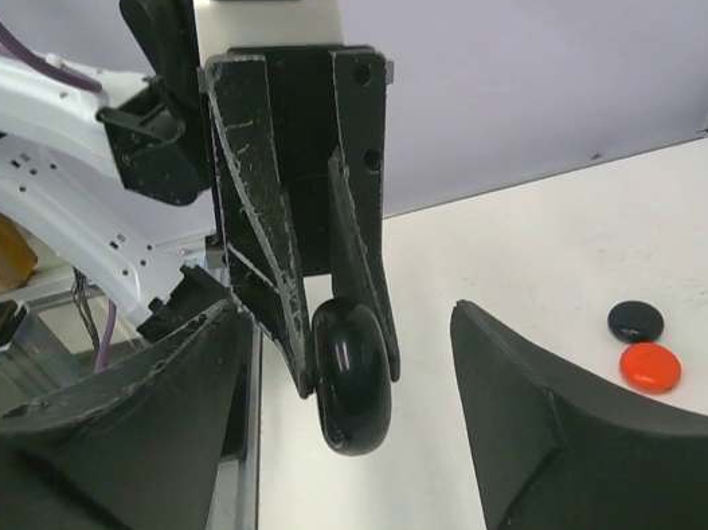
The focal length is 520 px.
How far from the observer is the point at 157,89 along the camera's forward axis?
28.6 cm

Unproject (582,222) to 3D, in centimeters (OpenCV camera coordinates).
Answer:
(28.7, -5.4, 65.4)

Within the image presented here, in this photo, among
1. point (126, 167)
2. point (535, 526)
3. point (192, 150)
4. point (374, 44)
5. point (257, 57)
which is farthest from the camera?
point (374, 44)

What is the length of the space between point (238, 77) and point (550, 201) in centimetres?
59.8

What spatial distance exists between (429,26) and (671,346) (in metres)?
0.47

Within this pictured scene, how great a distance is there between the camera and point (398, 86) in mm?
718

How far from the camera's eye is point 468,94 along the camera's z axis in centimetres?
73.7

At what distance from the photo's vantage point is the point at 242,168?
0.18 m

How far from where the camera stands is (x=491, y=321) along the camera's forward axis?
124 mm

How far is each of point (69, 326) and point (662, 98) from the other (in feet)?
3.22

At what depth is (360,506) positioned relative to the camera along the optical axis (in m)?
0.45

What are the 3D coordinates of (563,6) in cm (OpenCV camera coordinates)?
(27.4, -33.9, 66.9)

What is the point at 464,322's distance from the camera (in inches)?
5.30

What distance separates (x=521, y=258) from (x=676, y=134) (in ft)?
1.34

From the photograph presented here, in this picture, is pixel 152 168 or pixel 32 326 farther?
pixel 32 326

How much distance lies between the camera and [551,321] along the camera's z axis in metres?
0.55

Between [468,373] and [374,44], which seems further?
[374,44]

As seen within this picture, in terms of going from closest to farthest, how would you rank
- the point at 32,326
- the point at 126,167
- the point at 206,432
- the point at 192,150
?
the point at 206,432 < the point at 192,150 < the point at 126,167 < the point at 32,326

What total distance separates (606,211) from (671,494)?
2.218 feet

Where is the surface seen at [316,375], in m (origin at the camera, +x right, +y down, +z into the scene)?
(-0.012, 0.034, 0.164)

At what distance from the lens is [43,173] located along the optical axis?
0.44 meters

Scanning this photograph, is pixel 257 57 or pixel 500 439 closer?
pixel 500 439

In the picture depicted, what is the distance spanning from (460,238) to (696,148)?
1.179 ft
